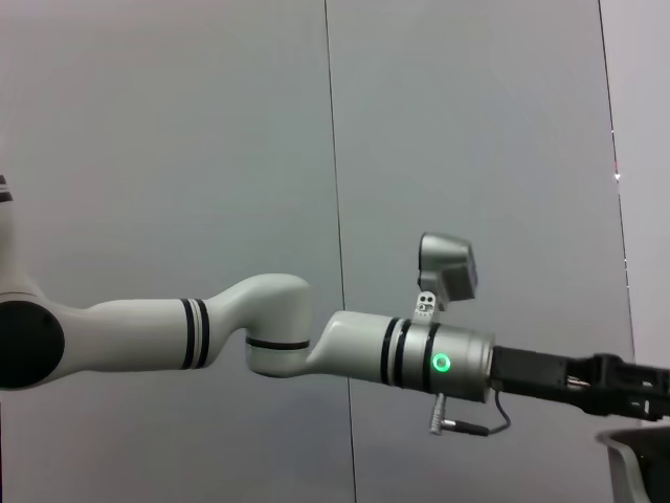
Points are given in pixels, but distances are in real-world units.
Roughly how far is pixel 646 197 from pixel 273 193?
462 millimetres

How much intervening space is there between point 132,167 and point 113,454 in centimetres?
33.1

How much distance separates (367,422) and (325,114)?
386 mm

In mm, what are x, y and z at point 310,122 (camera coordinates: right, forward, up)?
(-40, 797, 165)

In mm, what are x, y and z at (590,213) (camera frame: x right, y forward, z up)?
(323, 828, 52)

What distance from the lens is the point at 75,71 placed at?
2.480 ft

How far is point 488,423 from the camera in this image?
2.590 ft

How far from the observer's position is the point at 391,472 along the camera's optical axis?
770 millimetres

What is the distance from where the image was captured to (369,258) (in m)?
0.792

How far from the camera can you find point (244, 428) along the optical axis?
0.751 m

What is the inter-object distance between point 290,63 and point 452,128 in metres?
0.223

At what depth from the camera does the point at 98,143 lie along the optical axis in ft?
2.467

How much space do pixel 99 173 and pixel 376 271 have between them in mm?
350

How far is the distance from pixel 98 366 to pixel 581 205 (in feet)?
2.044

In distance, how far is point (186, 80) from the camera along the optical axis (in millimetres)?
777

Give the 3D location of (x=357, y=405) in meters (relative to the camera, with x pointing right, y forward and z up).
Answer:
(0.019, 0.773, -0.185)

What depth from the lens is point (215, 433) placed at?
0.745 m

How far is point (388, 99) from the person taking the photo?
0.814 m
